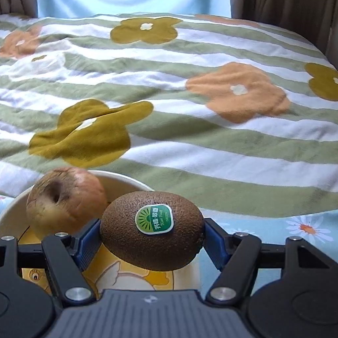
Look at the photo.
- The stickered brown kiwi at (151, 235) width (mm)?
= 53
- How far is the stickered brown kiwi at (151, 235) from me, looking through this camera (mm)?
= 114
